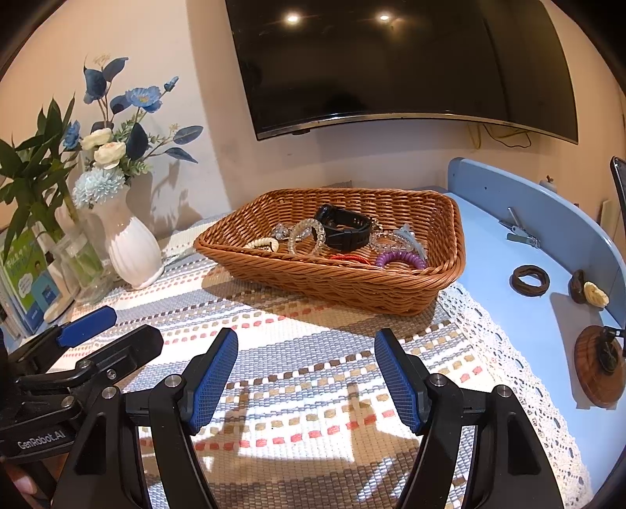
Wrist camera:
Tell me how far into the scene the point at (226, 230) sits, measured from the camera. [millimeters] A rough figure will do. Answer in JSON.
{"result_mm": 309}
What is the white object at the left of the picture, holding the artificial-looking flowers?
It is a white vase.
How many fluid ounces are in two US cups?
There are 16 US fluid ounces in two US cups.
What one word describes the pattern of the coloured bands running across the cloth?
Stripes
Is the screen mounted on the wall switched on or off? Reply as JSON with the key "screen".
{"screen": "off"}
